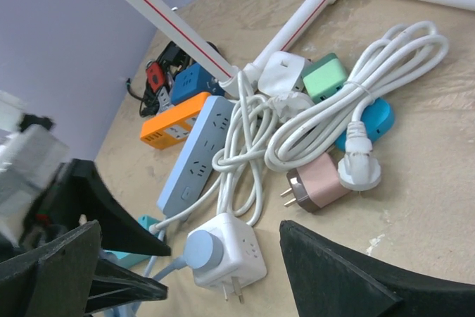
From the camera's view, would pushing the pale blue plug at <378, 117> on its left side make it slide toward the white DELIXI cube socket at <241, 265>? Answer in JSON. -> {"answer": "no"}
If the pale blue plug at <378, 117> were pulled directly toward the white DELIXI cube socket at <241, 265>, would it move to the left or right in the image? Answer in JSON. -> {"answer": "left"}
